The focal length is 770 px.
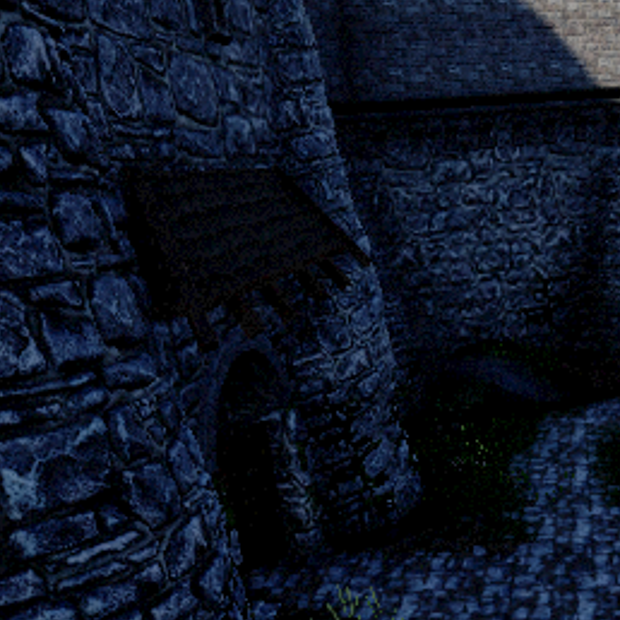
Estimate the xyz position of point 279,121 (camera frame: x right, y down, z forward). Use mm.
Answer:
(-324, -2892, 13934)

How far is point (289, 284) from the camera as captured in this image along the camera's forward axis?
13706 mm

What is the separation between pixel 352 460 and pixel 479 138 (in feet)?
38.1

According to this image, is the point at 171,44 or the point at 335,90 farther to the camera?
the point at 335,90

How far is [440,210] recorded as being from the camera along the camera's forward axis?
73.2 feet

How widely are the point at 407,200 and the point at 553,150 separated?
4645mm

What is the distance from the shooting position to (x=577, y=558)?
11764 millimetres

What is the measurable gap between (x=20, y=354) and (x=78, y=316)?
554mm

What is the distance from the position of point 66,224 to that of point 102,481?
207 cm

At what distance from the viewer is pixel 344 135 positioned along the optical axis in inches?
844

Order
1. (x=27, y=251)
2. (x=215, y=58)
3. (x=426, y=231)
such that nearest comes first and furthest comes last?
(x=27, y=251), (x=215, y=58), (x=426, y=231)

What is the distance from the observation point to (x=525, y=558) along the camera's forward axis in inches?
475

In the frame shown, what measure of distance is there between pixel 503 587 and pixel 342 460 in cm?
396

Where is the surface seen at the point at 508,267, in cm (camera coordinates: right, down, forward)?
(596, -115, 2293)

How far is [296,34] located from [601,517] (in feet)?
32.4

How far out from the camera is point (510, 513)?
14.0m

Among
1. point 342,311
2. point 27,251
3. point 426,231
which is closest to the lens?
point 27,251

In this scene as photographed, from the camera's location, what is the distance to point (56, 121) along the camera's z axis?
709 centimetres

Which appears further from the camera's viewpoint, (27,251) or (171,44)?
(171,44)

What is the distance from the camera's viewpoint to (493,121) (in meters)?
22.3

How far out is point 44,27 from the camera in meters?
7.40

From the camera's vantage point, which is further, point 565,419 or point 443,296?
point 443,296

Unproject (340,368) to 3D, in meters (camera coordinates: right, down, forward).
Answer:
(0.61, 1.11, 13.90)
